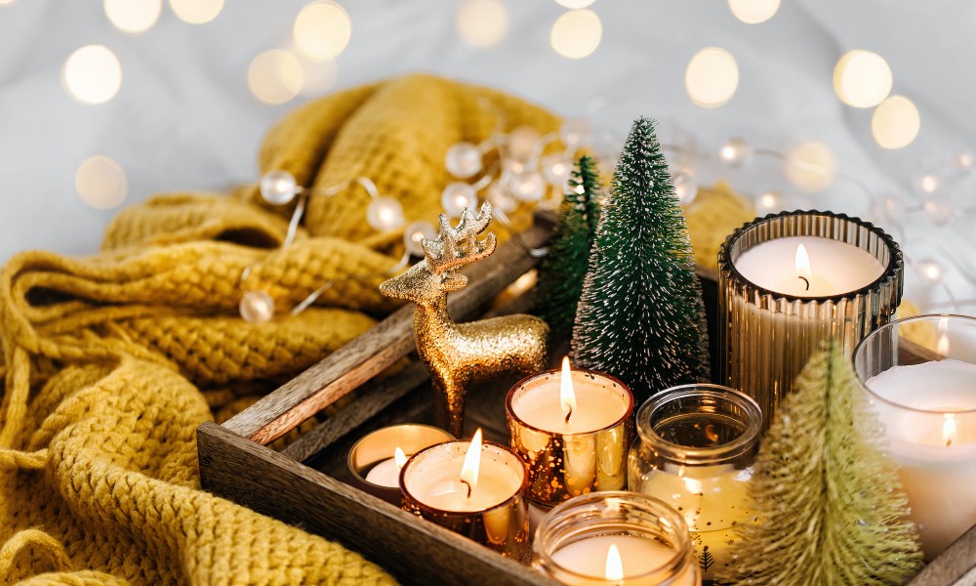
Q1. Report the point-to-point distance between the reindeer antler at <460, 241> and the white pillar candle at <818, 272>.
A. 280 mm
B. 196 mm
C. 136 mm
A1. B.

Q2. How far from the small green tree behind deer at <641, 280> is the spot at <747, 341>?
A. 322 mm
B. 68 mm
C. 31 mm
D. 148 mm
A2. B.

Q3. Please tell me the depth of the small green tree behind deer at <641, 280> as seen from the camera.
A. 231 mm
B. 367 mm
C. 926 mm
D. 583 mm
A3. C.

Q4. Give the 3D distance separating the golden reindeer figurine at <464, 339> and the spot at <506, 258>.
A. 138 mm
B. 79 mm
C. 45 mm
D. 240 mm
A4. A.

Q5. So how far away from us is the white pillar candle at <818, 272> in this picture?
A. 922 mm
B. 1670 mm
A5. A.

